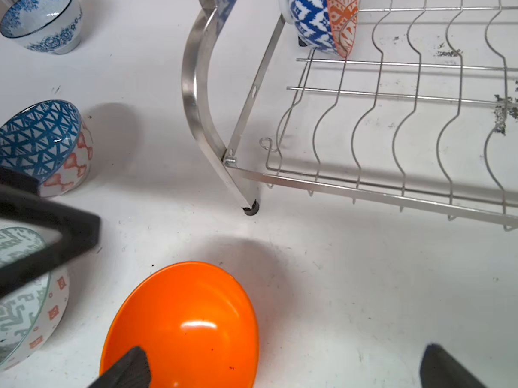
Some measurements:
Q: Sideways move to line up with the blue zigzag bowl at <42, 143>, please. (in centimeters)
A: 29.3 centimeters left
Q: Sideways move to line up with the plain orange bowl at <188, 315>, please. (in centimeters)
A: 7.8 centimeters left
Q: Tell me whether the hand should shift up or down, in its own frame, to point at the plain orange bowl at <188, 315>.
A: Down
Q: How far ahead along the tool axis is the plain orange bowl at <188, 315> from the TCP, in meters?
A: About 0.111 meters
